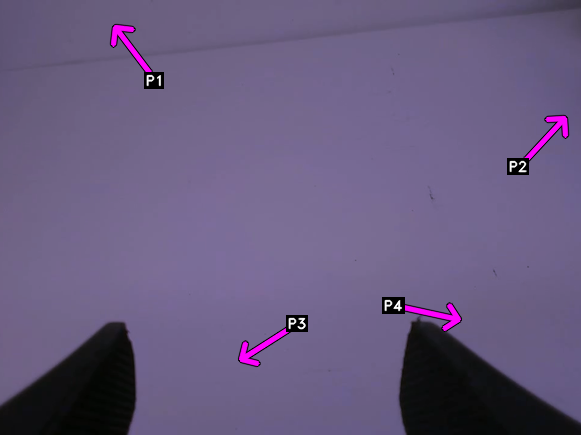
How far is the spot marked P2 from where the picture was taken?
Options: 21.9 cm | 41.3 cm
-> 41.3 cm
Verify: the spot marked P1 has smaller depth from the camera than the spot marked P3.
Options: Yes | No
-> No
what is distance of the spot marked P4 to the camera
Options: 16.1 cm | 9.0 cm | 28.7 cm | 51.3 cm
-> 28.7 cm
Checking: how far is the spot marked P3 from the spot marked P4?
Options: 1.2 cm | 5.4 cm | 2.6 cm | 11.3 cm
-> 11.3 cm
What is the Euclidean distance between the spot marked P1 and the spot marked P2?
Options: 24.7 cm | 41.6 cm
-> 41.6 cm
